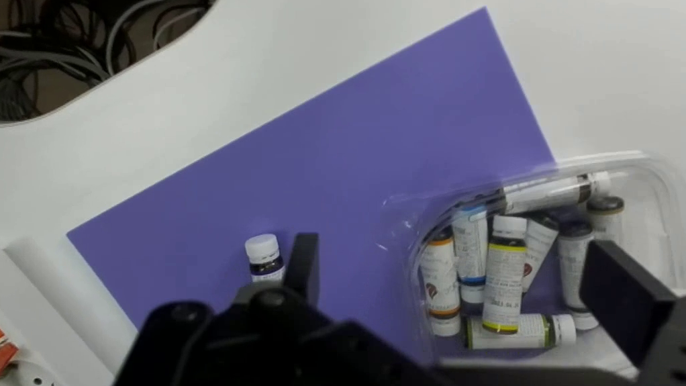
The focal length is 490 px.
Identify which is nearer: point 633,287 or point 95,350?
point 633,287

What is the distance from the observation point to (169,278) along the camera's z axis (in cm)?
36.0

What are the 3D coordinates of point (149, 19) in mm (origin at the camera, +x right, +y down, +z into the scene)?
(-377, -338, 980)

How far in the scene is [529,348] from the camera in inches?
14.11

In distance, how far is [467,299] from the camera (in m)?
0.348

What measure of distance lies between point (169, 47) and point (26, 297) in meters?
0.198

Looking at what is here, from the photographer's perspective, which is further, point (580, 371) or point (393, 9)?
point (393, 9)

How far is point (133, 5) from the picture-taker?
0.970 m

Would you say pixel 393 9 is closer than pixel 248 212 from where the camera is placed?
Yes

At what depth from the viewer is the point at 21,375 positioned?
0.353m

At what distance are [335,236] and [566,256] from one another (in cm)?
16.4

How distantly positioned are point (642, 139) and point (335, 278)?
0.239 metres

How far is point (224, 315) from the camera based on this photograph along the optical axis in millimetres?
118

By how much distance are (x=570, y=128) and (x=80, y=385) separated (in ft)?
1.259

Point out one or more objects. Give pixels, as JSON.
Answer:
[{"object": "clear plastic container", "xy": [677, 217]}]

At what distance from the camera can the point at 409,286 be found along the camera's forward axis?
36.4cm

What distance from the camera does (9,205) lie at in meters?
0.346

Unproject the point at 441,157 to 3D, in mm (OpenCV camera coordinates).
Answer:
(69, -25, 341)
